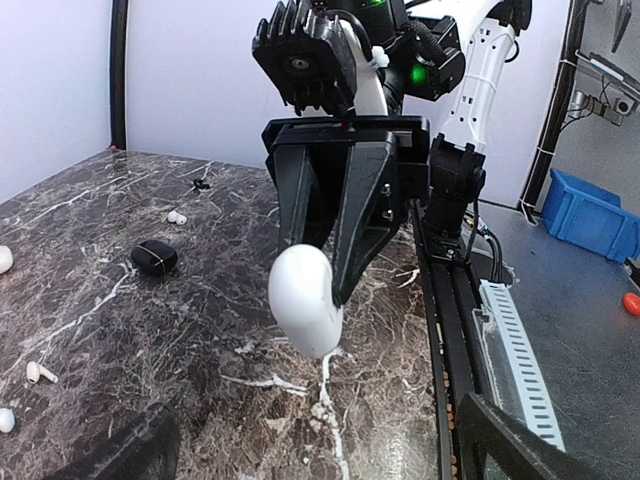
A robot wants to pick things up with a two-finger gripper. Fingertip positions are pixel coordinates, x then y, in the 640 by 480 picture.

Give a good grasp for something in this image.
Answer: [[123, 266], [185, 257]]

